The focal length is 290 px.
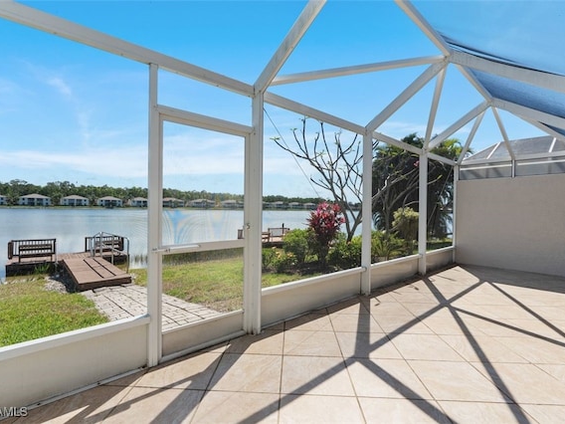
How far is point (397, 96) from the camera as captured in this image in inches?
177

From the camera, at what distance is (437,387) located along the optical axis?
2242mm

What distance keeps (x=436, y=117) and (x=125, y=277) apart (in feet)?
18.0

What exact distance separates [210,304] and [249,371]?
796 mm

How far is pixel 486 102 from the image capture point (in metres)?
5.85

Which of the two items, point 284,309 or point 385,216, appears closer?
point 284,309

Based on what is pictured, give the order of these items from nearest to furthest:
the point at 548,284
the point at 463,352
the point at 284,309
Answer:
the point at 463,352 < the point at 284,309 < the point at 548,284

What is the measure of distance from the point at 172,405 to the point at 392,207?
5032 mm

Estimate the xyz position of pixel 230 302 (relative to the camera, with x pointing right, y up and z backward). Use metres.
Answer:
(-0.56, -0.96, -3.08)

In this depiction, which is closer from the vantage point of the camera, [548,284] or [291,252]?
[291,252]

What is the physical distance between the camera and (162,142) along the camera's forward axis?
2532 millimetres

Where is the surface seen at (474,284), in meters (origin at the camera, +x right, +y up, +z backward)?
(3.55, -1.33, -5.43)

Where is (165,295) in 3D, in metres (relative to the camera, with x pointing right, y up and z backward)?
(-1.05, -0.74, -2.58)

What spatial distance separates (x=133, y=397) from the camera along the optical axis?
2.04 meters

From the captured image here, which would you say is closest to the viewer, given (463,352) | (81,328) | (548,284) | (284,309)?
(81,328)

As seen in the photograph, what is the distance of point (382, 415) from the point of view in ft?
6.29

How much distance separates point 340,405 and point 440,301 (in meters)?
3.09

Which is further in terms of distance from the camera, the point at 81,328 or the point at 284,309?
the point at 284,309

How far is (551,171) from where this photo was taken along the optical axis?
20.8 ft

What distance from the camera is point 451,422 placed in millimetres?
1882

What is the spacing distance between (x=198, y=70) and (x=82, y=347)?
248cm

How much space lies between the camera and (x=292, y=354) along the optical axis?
2.69 meters

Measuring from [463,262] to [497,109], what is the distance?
11.9ft
